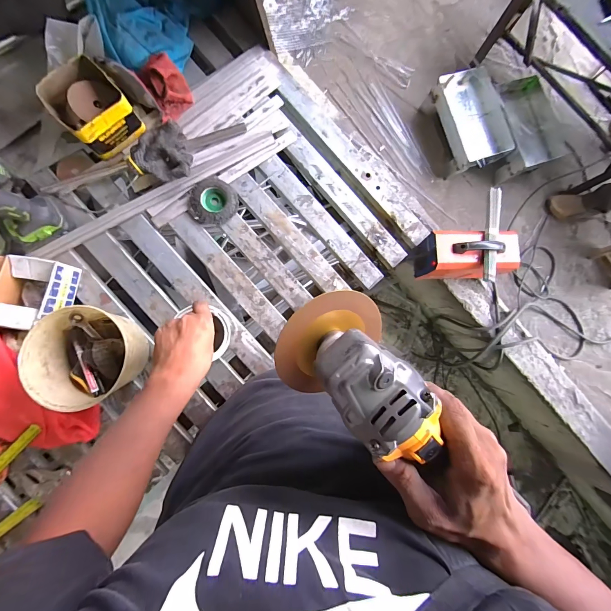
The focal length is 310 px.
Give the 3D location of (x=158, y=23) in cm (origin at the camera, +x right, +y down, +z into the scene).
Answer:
(-29.9, -57.5, 61.9)

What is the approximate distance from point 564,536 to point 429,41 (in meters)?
2.368

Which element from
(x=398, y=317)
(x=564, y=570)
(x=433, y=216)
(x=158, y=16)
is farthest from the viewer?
(x=398, y=317)

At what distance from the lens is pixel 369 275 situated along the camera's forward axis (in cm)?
67.8

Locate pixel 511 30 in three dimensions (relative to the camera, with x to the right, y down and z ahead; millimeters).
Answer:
(911, -1211, 1311)

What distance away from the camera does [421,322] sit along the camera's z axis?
5.091 ft

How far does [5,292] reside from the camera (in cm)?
54.2

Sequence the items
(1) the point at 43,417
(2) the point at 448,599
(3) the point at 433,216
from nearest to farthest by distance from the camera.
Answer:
(2) the point at 448,599 < (1) the point at 43,417 < (3) the point at 433,216

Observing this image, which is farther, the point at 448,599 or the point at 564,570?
the point at 564,570

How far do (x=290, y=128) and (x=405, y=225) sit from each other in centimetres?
33.6

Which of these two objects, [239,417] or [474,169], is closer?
[239,417]

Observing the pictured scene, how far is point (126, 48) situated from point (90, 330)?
560mm

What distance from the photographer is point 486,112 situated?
1.264 meters

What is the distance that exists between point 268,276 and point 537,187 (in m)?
1.295

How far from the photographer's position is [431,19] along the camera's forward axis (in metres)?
1.345

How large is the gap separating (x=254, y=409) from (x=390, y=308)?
48.73 inches

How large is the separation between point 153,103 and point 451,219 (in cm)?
117.8

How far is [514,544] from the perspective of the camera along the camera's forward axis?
0.842 feet

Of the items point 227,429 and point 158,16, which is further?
point 158,16

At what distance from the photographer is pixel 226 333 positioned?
0.540 m

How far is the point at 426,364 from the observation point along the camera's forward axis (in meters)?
1.549

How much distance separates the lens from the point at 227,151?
650 millimetres

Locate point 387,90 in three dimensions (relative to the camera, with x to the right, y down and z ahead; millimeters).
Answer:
(365, -959, 1341)
